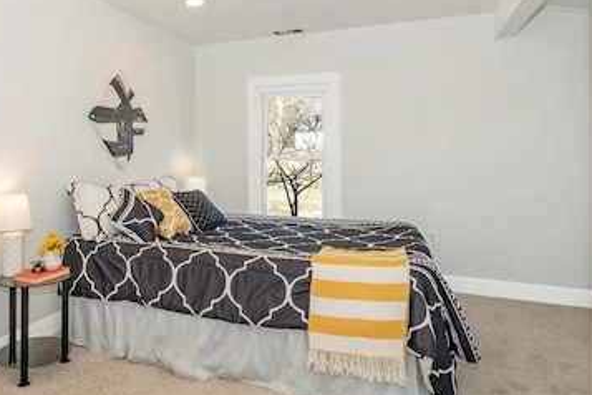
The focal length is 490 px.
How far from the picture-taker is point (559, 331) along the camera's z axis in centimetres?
380

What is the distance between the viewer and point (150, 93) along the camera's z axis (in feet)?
14.0

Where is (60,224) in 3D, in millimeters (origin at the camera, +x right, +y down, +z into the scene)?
(-1617, 191, 3173)

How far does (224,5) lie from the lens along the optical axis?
12.5 feet

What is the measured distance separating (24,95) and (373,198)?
3.19 meters

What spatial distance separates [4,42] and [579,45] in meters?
4.30

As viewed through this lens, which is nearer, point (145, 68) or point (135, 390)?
point (135, 390)

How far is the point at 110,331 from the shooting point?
2914mm

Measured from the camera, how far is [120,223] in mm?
3078

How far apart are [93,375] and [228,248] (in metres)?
1.02

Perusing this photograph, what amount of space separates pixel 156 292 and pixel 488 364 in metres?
1.96

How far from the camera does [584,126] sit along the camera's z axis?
4.34 meters

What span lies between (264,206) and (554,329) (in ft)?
8.58

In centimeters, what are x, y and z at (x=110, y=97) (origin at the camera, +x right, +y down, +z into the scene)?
(-146, -79, 362)

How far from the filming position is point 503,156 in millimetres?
4515

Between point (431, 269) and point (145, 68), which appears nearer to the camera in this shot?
point (431, 269)

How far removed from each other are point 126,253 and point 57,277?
1.40ft

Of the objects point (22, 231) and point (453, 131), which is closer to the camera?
point (22, 231)

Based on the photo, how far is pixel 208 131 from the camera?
518cm

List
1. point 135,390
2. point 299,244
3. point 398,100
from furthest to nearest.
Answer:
point 398,100 → point 299,244 → point 135,390

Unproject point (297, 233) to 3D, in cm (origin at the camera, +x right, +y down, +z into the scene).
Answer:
(-1, 24, 355)

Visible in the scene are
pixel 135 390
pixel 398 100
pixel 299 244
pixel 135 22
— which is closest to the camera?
pixel 135 390

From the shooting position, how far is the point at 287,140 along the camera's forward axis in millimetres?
5096
